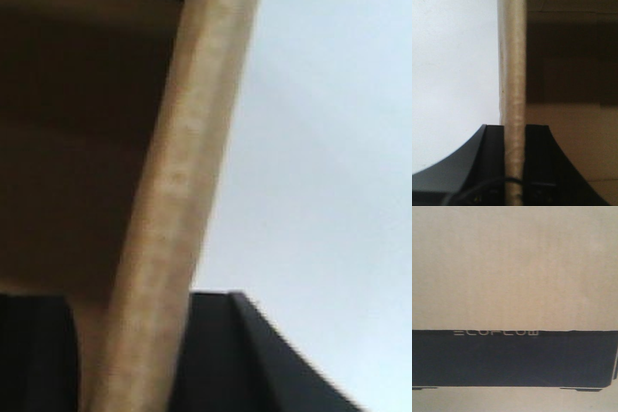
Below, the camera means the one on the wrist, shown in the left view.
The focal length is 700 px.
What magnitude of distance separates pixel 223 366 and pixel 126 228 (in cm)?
23.6

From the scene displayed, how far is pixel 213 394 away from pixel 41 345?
26mm

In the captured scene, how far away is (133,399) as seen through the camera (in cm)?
8.8

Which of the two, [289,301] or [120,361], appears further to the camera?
[289,301]

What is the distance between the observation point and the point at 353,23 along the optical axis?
38.8cm

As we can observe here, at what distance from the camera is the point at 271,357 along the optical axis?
9.3 centimetres

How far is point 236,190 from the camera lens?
37.4cm

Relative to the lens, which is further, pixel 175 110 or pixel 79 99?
pixel 79 99

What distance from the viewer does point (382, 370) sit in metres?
0.359

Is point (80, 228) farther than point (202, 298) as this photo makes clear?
Yes

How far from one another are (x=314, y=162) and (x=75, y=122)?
0.127 m

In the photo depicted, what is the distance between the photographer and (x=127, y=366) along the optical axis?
0.088 meters

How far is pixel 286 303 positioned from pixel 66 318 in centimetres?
26.9

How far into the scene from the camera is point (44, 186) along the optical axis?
32.7 centimetres

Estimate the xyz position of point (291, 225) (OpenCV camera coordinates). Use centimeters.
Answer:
(4.3, 0.9, 36.7)

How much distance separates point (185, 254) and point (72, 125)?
25.6cm

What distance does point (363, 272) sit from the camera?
0.364 metres

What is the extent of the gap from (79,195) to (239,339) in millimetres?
238

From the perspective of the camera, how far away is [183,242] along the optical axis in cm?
8.8

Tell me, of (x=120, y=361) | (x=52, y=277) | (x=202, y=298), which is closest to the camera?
(x=120, y=361)

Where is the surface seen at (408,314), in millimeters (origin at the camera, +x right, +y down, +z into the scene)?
(96, 51, 362)

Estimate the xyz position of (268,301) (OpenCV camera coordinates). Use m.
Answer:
(0.031, 0.048, 0.369)

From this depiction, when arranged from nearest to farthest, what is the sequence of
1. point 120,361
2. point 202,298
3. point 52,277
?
point 120,361, point 202,298, point 52,277
